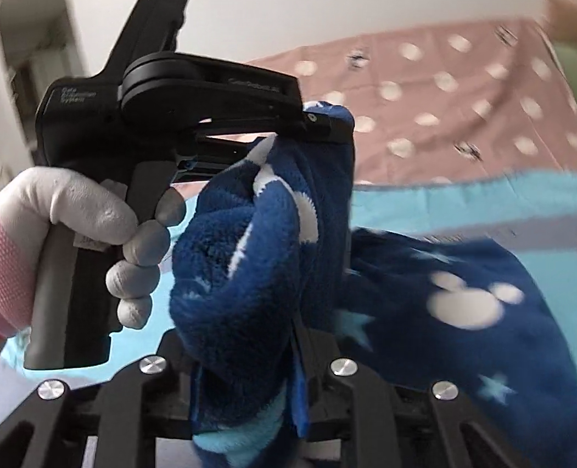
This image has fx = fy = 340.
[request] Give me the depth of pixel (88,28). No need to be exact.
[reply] I'd say 1460 millimetres.
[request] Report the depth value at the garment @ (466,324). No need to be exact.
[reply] Estimated at 237 millimetres.
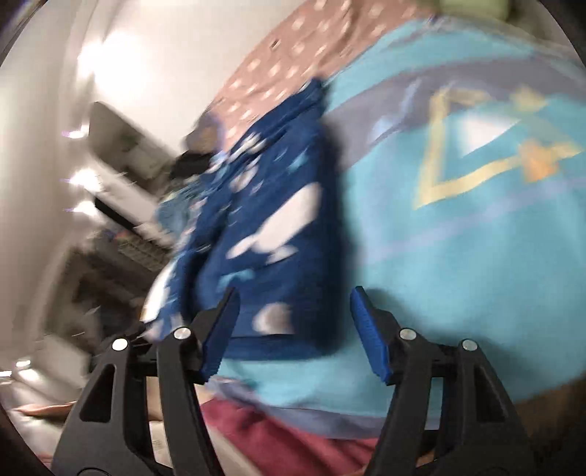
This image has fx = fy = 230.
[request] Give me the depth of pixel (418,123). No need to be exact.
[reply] I'd say 153 millimetres.
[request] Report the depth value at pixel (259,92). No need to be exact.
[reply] Estimated at 1170 millimetres.
